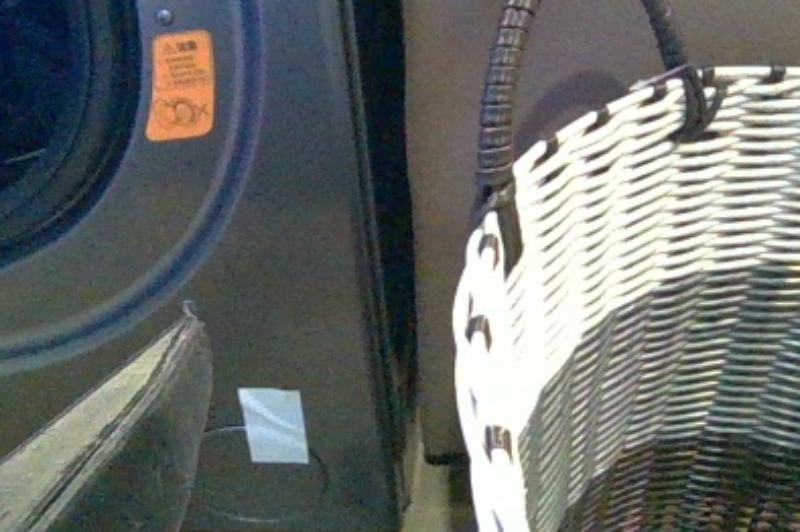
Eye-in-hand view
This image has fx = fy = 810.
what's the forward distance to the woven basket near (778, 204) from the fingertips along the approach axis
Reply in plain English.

Ignoring sideways offset, the woven basket near (778, 204) is ahead of the fingertips along the tool axis by 26.7 cm.

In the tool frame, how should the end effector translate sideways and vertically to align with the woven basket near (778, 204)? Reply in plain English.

The alignment correction needed for the woven basket near (778, 204) in the gripper's own frame is 15.6 cm right and 16.0 cm down.

